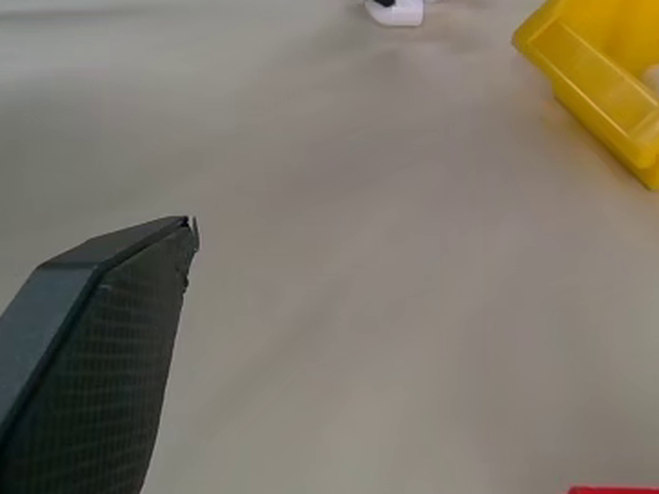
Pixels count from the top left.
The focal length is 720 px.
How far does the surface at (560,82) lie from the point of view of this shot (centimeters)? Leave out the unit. 35.1
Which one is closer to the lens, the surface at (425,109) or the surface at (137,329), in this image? surface at (137,329)
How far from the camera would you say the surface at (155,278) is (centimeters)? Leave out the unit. 9.1
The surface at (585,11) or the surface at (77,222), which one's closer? surface at (77,222)
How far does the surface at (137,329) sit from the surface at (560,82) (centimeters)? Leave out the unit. 31.5
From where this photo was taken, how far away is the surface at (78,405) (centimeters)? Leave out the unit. 7.0
